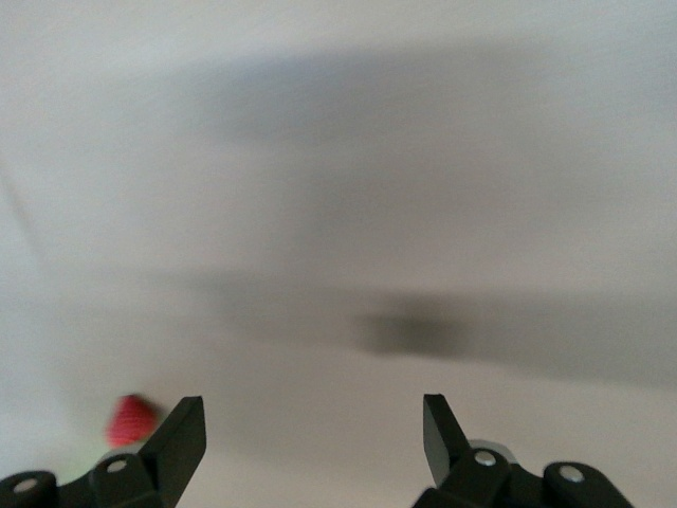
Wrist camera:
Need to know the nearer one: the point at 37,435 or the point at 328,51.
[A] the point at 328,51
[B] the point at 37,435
A
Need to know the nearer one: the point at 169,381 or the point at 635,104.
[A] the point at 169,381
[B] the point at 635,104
B
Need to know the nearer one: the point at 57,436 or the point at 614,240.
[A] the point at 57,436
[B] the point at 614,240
B
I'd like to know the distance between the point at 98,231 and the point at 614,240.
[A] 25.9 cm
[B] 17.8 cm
A
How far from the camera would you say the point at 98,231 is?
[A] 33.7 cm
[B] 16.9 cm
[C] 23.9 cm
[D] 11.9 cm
C
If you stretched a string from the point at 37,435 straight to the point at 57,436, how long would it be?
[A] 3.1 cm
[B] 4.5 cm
A
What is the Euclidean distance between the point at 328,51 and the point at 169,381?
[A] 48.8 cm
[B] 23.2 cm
B
